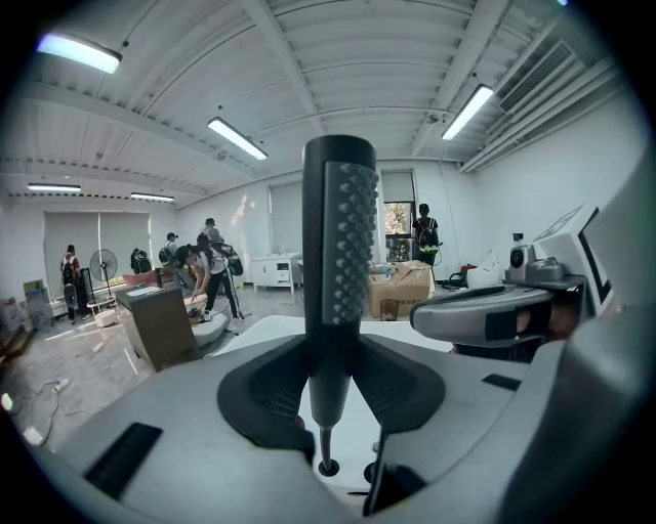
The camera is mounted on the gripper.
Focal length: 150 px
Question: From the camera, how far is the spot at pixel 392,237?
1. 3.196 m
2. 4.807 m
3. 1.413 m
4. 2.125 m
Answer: 2

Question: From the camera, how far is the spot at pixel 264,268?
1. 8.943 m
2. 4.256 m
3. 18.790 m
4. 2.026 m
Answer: 2

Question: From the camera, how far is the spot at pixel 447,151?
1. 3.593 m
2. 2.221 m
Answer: 1

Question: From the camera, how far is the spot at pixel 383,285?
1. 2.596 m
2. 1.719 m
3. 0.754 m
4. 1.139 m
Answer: 1

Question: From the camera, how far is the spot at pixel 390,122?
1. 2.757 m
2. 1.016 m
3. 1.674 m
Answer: 1

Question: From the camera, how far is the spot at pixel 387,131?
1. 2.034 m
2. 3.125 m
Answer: 2

